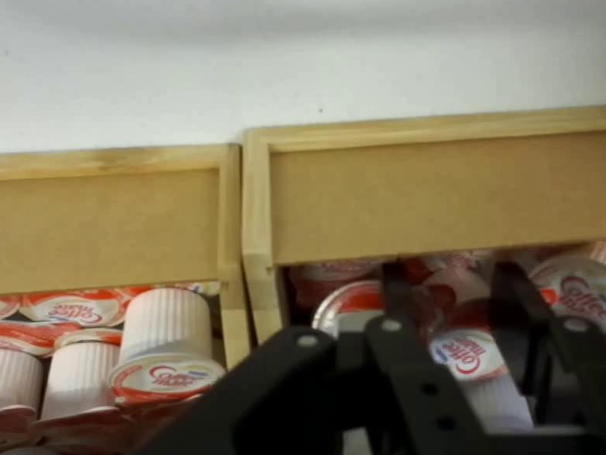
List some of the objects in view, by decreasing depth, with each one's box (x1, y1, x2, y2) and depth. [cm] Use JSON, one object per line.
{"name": "white coffee creamer cup", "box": [40, 342, 119, 421], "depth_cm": 20.0}
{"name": "white coffee creamer cup", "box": [19, 289, 128, 327], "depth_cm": 19.5}
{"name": "white coffee creamer cup", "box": [461, 374, 533, 435], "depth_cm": 18.6}
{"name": "white coffee creamer cup", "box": [119, 288, 213, 363], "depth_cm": 18.0}
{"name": "white coffee creamer cup", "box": [299, 259, 385, 282], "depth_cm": 17.9}
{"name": "white coffee creamer cup", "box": [423, 266, 491, 312], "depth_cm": 16.9}

